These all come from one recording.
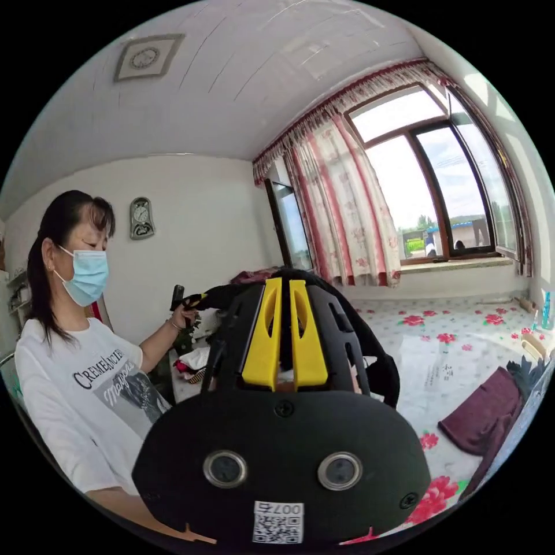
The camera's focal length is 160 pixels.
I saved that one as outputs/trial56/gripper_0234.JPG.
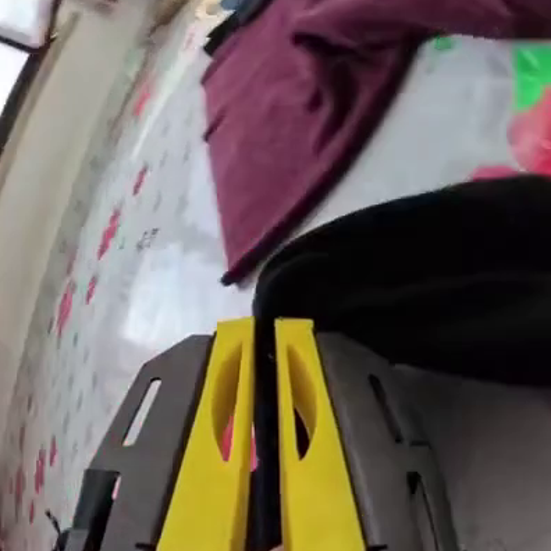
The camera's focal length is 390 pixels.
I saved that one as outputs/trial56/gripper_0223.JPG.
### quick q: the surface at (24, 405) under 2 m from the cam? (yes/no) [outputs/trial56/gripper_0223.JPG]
yes

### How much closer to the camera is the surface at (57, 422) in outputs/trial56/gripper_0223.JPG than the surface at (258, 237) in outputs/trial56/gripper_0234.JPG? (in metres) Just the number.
1.60

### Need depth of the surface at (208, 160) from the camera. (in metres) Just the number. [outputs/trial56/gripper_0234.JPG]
2.00

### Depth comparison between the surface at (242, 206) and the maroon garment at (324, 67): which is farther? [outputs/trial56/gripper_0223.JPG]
surface at (242, 206)

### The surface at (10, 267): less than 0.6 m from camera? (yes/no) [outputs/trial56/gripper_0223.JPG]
no

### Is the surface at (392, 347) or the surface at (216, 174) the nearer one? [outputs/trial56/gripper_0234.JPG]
surface at (392, 347)

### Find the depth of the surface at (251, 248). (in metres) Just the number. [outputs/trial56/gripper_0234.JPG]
2.40

